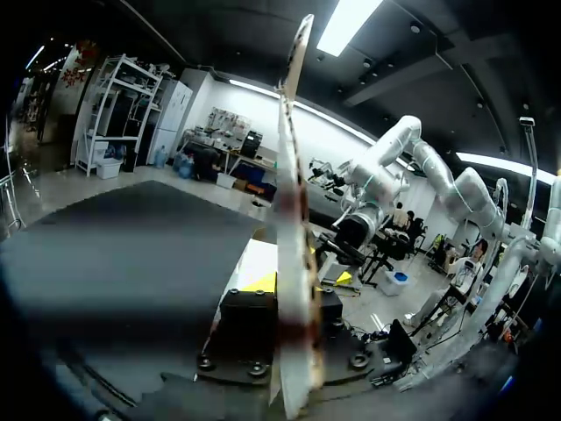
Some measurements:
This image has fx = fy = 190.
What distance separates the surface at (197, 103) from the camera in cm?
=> about 387 cm
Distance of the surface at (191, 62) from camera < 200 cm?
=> nope
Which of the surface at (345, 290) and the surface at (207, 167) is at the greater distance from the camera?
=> the surface at (207, 167)
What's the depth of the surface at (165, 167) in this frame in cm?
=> about 348 cm
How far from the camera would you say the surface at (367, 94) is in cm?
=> about 291 cm
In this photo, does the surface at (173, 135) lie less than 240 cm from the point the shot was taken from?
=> nope
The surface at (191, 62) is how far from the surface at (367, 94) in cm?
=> about 442 cm
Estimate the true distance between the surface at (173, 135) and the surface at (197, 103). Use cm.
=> about 106 cm
